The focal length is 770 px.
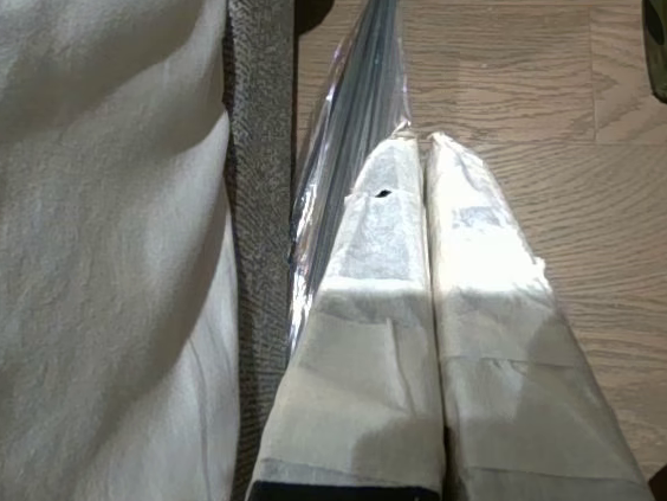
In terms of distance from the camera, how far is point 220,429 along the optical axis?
30.0 centimetres

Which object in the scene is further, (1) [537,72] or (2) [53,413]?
(1) [537,72]

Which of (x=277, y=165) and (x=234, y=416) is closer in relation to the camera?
(x=234, y=416)

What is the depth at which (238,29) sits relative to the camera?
376 millimetres

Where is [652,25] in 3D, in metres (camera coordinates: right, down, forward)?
(0.284, -0.201, 0.665)

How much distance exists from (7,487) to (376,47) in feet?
1.873

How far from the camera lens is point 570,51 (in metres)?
0.678

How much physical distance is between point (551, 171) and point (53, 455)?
561 millimetres

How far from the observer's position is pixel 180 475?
0.258 m

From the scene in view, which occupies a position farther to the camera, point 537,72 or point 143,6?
point 537,72

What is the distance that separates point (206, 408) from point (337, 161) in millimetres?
377

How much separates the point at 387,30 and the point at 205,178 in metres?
0.428

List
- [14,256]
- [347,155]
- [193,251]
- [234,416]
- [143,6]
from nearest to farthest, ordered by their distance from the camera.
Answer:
[14,256]
[143,6]
[193,251]
[234,416]
[347,155]

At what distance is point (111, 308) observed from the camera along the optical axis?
212 millimetres

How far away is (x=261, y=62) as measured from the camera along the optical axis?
0.420 meters

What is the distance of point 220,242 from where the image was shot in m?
0.318

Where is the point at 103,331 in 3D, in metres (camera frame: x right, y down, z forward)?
(-0.062, 0.021, 0.207)

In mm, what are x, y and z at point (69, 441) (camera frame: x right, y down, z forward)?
(-63, 45, 185)

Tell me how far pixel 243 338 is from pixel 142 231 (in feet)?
0.462

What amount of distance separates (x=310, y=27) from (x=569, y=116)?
248mm

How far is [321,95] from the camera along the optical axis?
2.259 ft

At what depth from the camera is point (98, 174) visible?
21.3 centimetres

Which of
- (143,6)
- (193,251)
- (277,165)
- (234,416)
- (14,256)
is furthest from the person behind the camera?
(277,165)
